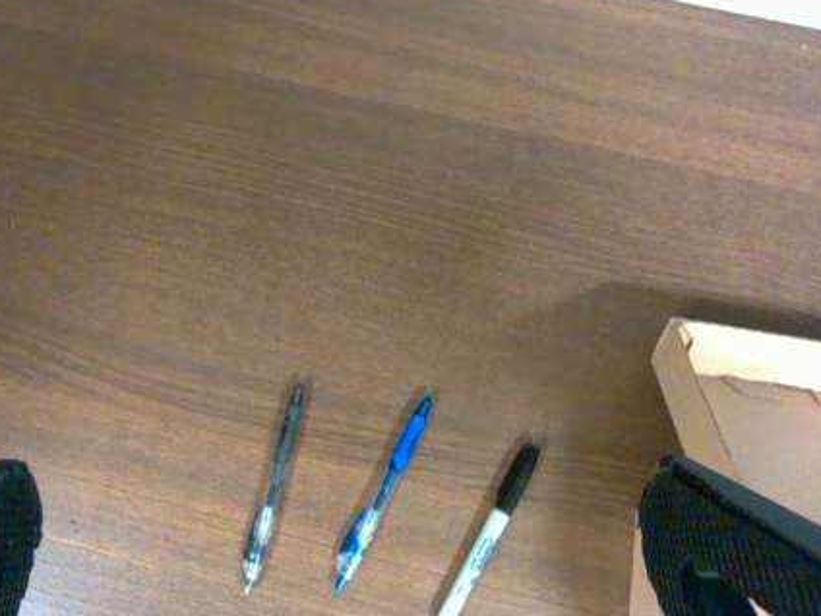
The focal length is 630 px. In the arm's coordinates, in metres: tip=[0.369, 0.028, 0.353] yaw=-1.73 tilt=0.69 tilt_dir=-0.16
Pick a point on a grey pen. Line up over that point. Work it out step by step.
Grey pen: at (266, 512)
Going straight down, the gripper lands at: (346, 436)
Offset right in the image ≈ -0.056 m
Offset up in the image ≈ -0.051 m
Image right, in the arm's axes = (cos(yaw), sin(yaw)) = (cos(-1.73), sin(-1.73)) = (-0.159, -0.987)
Image up, in the arm's axes = (-sin(yaw), cos(yaw)) = (0.987, -0.159)
Move = offset right · image right + offset up · image up = -0.056 · (-0.159, -0.987) + (-0.051) · (0.987, -0.159) = (-0.041, 0.063) m
Target = tip + move = (0.369, 0.028) + (-0.041, 0.063) = (0.328, 0.091) m
Length of the move = √((-0.041)² + 0.063²) = 0.075 m
Already lined up (within 0.02 m)? 0.075 ≥ 0.02, so no
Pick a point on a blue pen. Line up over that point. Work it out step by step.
Blue pen: at (361, 531)
Going straight down, the gripper lands at: (346, 436)
Offset right in the image ≈ 0.011 m
Offset up in the image ≈ -0.063 m
Image right, in the arm's axes = (cos(yaw), sin(yaw)) = (cos(-1.73), sin(-1.73)) = (-0.159, -0.987)
Image up, in the arm's axes = (-sin(yaw), cos(yaw)) = (0.987, -0.159)
Move = offset right · image right + offset up · image up = 0.011 · (-0.159, -0.987) + (-0.063) · (0.987, -0.159) = (-0.064, -0.001) m
Target = tip + move = (0.369, 0.028) + (-0.064, -0.001) = (0.305, 0.027) m
Length of the move = √((-0.064)² + (-0.001)²) = 0.064 m
Already lined up (within 0.02 m)? 0.064 ≥ 0.02, so no
